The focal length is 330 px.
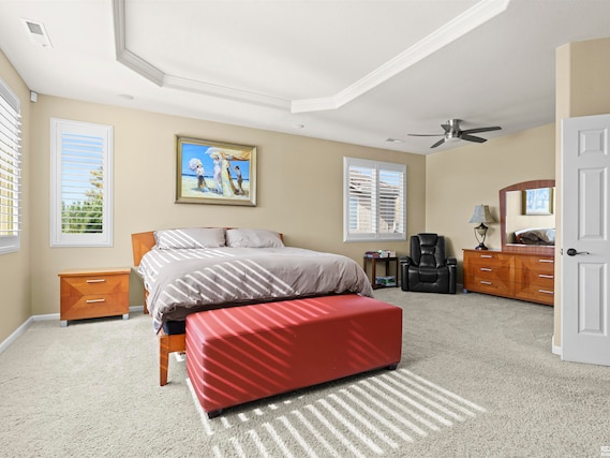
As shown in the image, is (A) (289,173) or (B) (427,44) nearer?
(B) (427,44)

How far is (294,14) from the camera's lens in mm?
2400

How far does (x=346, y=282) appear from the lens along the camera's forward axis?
2770 mm

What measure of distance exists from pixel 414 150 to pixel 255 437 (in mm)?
5750

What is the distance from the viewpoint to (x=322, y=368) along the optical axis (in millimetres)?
2099

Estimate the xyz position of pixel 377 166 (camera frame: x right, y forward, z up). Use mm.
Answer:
(1332, 5969, 1139)

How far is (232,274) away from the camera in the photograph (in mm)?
2377

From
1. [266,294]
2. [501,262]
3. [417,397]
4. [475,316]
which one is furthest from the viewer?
[501,262]

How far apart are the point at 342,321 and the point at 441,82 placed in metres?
2.64

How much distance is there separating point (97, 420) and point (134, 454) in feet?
1.39

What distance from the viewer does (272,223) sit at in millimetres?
4963

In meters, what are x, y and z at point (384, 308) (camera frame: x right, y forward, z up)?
(0.57, 2.36, -0.57)

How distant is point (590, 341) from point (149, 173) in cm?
480

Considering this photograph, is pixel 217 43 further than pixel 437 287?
No

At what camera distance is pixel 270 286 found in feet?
8.18

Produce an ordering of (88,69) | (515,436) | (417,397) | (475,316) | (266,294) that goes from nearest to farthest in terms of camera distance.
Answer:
(515,436)
(417,397)
(266,294)
(88,69)
(475,316)

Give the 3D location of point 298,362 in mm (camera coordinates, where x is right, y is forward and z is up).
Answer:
(-41, 2015, -824)

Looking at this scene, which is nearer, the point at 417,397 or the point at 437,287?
the point at 417,397

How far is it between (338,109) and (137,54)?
7.39ft

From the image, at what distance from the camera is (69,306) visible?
3.39 m

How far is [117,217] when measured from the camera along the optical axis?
13.0 feet

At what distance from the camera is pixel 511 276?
4.80 meters

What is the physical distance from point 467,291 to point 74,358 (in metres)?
5.39
